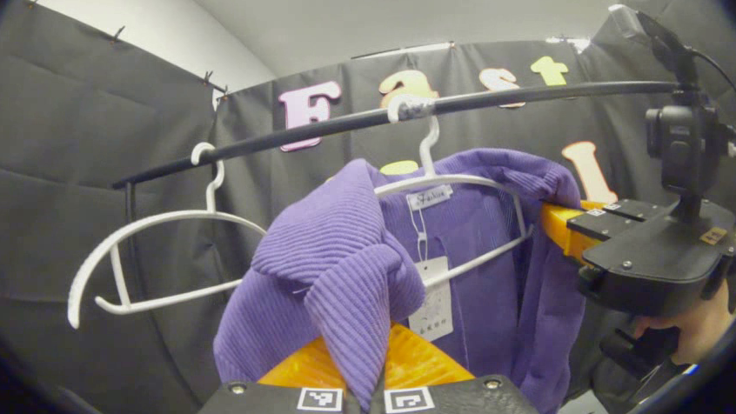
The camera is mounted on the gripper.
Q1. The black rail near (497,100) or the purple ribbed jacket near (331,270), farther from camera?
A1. My answer is the black rail.

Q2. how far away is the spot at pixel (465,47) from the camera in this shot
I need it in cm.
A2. That's 101.5 centimetres.

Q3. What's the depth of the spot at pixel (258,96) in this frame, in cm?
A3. It's about 114.0 centimetres away.

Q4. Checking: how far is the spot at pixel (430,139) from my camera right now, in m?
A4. Close to 0.265 metres.

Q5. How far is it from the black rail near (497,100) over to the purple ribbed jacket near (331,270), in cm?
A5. I get 25.4 centimetres.

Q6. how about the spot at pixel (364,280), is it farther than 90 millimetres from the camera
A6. yes

